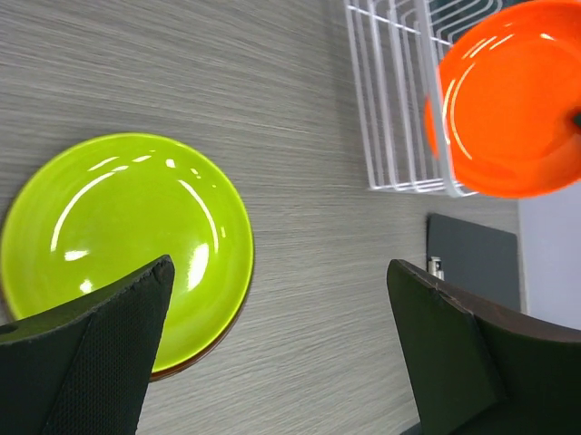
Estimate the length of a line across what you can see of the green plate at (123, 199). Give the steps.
True size ≈ 15.1 cm
Edge pixels: (17, 196), (245, 292)
Size in the image = √((245 − 17)² + (292 − 196)²) = 247 px
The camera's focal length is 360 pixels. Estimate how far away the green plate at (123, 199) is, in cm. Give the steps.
Distance = focal length × true size ÷ size in the image = 360 × 15.1 ÷ 247 = 22.0 cm
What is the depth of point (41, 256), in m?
0.196
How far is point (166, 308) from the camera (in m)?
0.140
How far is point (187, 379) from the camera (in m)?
0.257
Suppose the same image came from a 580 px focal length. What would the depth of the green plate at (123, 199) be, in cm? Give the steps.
Distance = focal length × true size ÷ size in the image = 580 × 15.1 ÷ 247 = 35.5 cm
